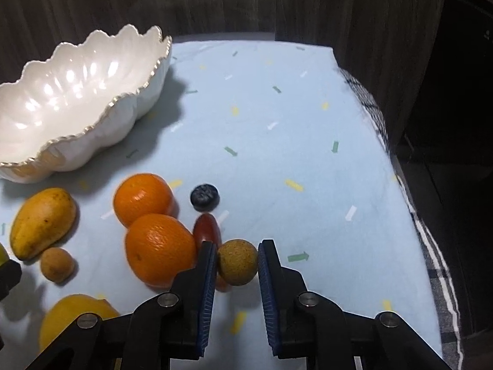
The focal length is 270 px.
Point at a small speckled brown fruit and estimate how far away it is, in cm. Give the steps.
Location: (236, 256)
Endpoints: (237, 239), (237, 286)
Size in pixels = 286 - 239 = 47 px
True size ~ 2.3 cm
Distance from the camera = focal length * true size / size in pixels = 270 * 2.3 / 47 = 13.2 cm
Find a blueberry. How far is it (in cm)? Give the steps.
Location: (204, 197)
Endpoints: (190, 197), (219, 197)
Size in pixels = 219 - 190 = 29 px
True size ~ 2.2 cm
Distance from the camera = focal length * true size / size in pixels = 270 * 2.2 / 29 = 20.5 cm
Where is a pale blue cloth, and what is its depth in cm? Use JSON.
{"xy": [279, 177], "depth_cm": 21.6}
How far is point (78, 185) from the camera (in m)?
0.229
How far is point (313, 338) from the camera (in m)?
0.062
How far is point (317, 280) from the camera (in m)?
0.159
